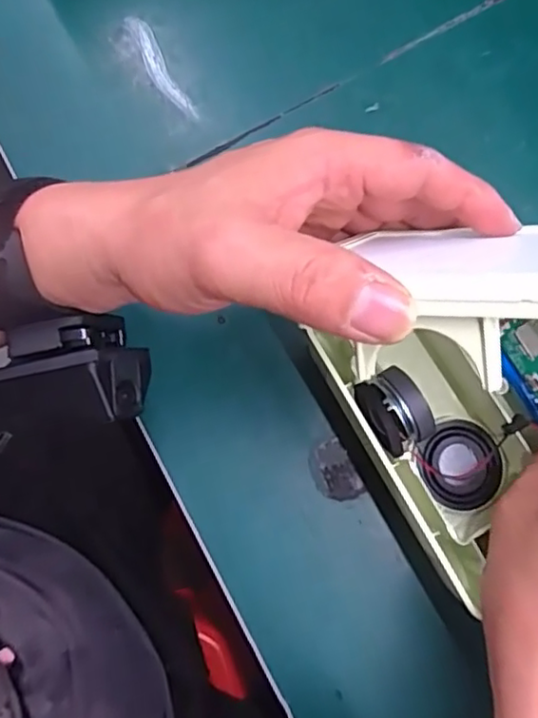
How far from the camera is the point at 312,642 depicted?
0.983 ft

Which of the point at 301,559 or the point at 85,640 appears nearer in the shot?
the point at 301,559

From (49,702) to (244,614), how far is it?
0.107 m

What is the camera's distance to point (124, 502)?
19.69 inches

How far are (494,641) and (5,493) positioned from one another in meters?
0.376

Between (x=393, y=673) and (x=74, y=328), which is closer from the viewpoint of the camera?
(x=74, y=328)

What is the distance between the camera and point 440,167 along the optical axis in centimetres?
20.9

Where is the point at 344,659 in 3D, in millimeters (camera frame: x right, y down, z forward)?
(35, 126, 296)

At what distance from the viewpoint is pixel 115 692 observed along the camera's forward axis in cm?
36.5

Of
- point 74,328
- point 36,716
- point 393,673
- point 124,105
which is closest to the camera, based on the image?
point 74,328

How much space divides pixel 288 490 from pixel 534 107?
0.838ft

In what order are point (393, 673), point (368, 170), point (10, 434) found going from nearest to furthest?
point (368, 170) < point (393, 673) < point (10, 434)

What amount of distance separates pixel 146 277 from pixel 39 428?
335mm

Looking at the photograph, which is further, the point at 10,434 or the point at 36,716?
the point at 10,434

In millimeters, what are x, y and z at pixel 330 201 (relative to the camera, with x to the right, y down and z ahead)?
(22, -57, 209)

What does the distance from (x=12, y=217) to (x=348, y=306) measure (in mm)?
135

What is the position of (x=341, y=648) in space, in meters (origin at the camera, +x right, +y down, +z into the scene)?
(0.034, 0.122, 0.298)

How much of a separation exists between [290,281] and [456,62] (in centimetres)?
24.8

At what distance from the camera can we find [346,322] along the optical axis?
0.163 m

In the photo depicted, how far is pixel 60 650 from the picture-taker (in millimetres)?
347

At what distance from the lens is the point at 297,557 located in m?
0.305

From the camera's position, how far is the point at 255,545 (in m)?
0.307

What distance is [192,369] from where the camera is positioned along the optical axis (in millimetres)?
329
